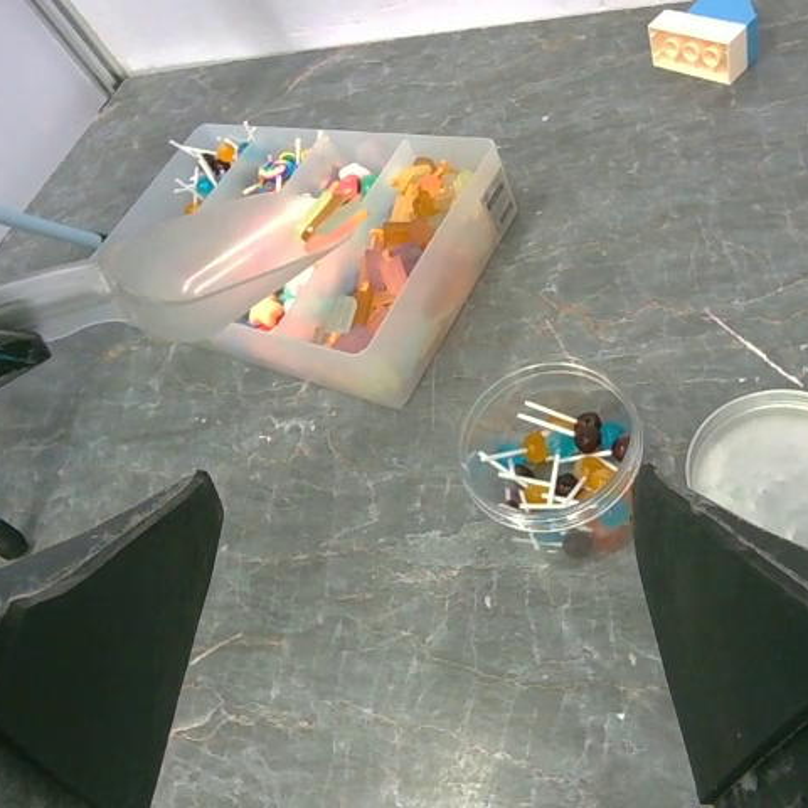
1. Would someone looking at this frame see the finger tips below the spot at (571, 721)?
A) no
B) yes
A) no
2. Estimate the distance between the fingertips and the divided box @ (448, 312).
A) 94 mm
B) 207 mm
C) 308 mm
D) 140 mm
C) 308 mm
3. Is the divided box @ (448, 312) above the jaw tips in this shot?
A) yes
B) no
A) yes
